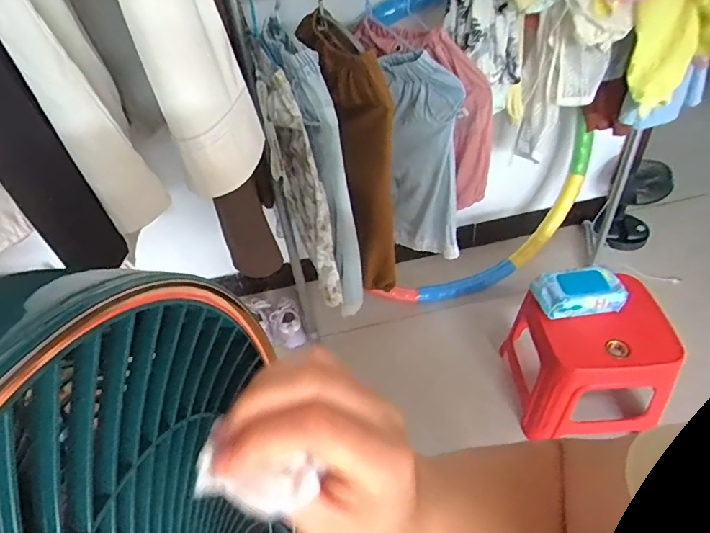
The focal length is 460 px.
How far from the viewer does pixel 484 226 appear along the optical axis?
5.143 feet

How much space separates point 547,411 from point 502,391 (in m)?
0.329

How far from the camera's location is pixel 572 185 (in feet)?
4.166

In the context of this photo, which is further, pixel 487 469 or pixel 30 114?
pixel 30 114

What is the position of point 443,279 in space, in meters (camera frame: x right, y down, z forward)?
(0.299, 0.043, 1.549)

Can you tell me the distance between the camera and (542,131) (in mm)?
1018

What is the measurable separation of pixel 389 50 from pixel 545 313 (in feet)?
2.048

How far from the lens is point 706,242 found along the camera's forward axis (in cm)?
140.8

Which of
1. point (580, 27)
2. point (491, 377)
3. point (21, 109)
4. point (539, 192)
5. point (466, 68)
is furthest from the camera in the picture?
point (539, 192)

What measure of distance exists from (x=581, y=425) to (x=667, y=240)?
782mm

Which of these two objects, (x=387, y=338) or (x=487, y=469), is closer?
(x=487, y=469)

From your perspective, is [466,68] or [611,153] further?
[611,153]

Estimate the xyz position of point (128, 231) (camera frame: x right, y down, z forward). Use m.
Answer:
(-0.334, -0.052, 0.674)

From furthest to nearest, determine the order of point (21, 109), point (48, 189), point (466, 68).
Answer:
point (466, 68)
point (48, 189)
point (21, 109)

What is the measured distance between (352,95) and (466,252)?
0.875 m

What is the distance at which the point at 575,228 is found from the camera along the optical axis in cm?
159.9

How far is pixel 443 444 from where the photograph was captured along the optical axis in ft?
4.261

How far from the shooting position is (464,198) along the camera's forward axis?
91.2cm

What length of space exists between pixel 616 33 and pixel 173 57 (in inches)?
30.12

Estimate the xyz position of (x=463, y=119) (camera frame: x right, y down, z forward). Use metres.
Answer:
(0.194, -0.264, 0.819)

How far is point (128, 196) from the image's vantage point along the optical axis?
62.8 centimetres

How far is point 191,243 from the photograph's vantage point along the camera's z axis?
1.415 meters

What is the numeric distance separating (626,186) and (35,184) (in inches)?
57.38
